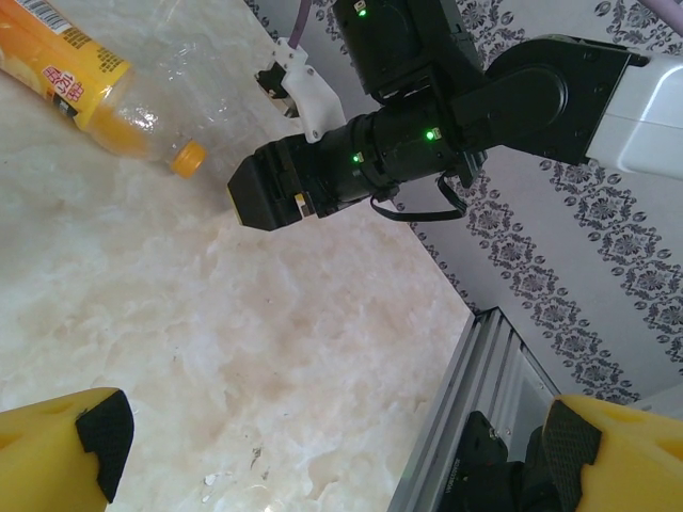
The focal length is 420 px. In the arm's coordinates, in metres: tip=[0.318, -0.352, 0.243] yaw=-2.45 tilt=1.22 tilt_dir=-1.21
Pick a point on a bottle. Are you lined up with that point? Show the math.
Bottle: pixel (122, 104)
Going straight down, the gripper lands at: (70, 501)
Offset right in the picture ≈ -0.066 m, ignoring height (the point only appears right of the landing spot because of the viewpoint)
Offset up in the picture ≈ 0.242 m
Picture right, in the arm's axes = (cos(yaw), sin(yaw)) = (cos(-2.45), sin(-2.45)) = (-0.770, -0.638)
Picture up, in the arm's axes = (-sin(yaw), cos(yaw)) = (0.638, -0.770)
Move = offset right * picture right + offset up * picture up = -0.066 * (-0.770, -0.638) + 0.242 * (0.638, -0.770) = (0.205, -0.144) m
New position = tip + move = (0.318, -0.352) + (0.205, -0.144) = (0.523, -0.496) m
Length of the move = sqrt(0.205^2 + (-0.144)^2) = 0.251 m
Lined up (within 0.02 m)? 0.251 >= 0.02, so no
